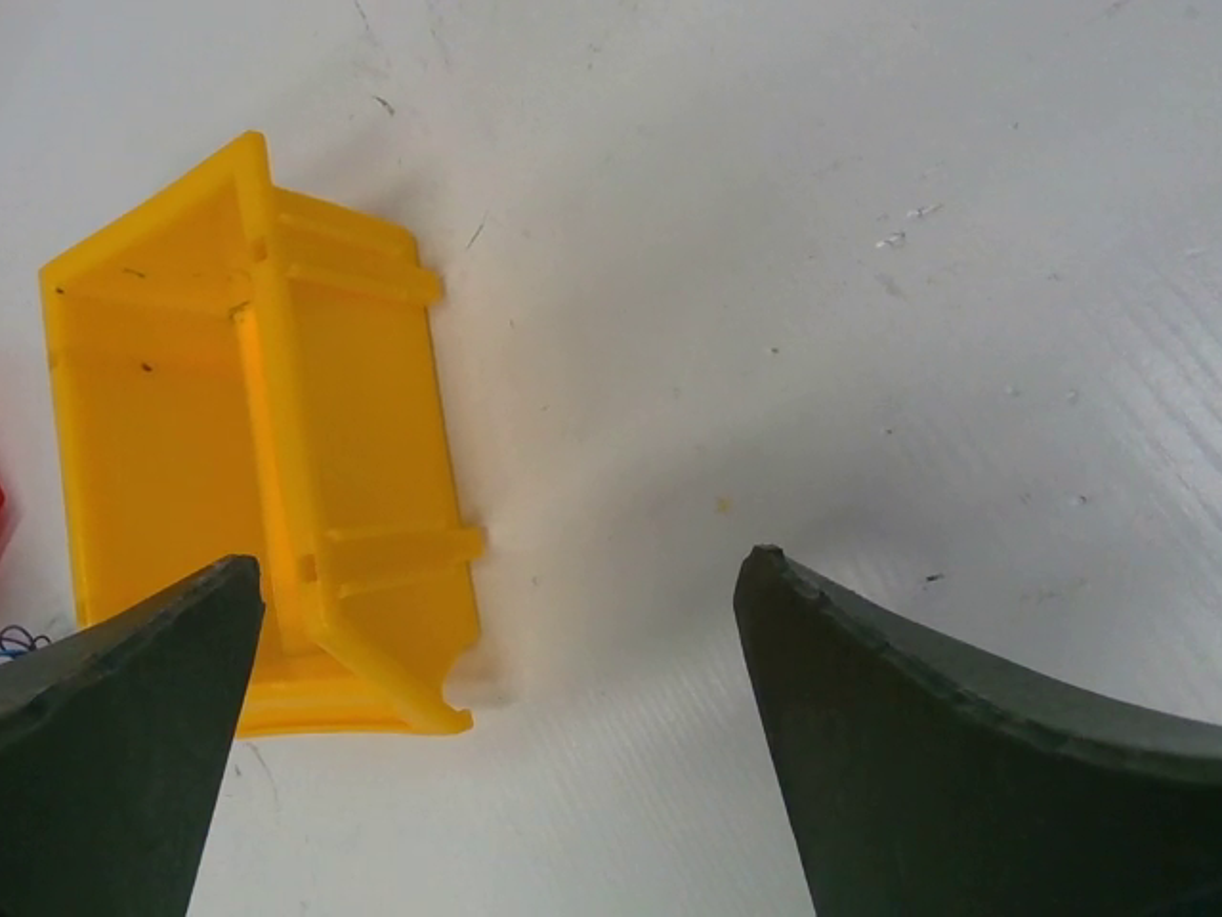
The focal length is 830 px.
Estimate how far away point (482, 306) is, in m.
0.283
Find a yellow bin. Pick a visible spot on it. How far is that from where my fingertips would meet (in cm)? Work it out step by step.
Where the fingertips would meet: at (498, 565), depth ≈ 14.9 cm
Yellow bin: at (186, 352), depth ≈ 32.7 cm
Ahead = object depth - fingertip depth = 32.7 - 14.9 = 17.8 cm
Right of the fingertips ≈ -12.6 cm
Down from the fingertips ≈ -6.3 cm
Total distance = sqrt(ahead^2 + right^2 + down^2) = sqrt(17.8^2 + (-12.6)^2 + (-6.3)^2) = 22.7 cm
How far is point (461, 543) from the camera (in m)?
0.269
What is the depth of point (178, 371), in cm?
32.2
